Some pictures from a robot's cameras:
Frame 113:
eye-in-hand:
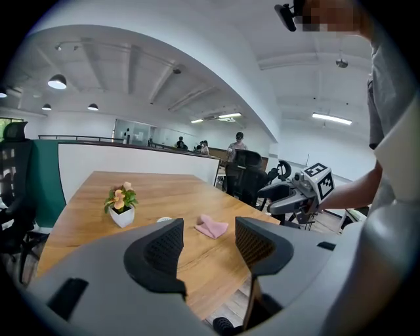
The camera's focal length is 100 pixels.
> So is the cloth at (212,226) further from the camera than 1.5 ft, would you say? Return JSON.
{"estimate": false}
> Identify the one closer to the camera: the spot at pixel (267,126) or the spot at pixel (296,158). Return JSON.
{"estimate": "spot at pixel (267,126)"}
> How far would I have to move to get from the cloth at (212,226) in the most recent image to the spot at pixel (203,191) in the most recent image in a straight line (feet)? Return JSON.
{"estimate_ft": 1.4}
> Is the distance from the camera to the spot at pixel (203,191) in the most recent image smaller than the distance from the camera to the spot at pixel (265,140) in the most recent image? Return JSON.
{"estimate": true}
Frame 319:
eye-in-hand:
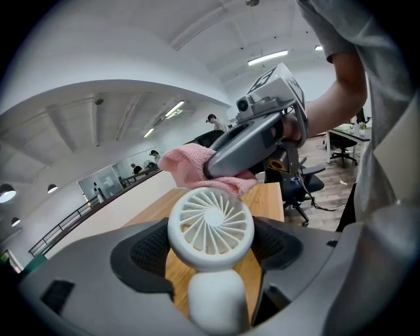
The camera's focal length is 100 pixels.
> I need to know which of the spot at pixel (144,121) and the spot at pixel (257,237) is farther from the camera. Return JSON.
{"estimate": "spot at pixel (144,121)"}
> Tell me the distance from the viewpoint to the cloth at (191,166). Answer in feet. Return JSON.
{"estimate_ft": 0.3}
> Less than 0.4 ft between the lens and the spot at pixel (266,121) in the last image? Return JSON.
{"estimate": true}
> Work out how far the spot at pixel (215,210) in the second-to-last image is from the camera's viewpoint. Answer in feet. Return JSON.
{"estimate_ft": 1.8}
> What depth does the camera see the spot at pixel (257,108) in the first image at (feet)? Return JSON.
{"estimate_ft": 6.3}
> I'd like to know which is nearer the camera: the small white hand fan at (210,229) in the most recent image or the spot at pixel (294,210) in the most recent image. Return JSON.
{"estimate": "small white hand fan at (210,229) in the most recent image"}
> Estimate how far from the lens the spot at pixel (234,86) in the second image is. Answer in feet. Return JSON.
{"estimate_ft": 10.8}
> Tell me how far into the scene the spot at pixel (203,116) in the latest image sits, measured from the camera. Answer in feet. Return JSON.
{"estimate_ft": 14.4}
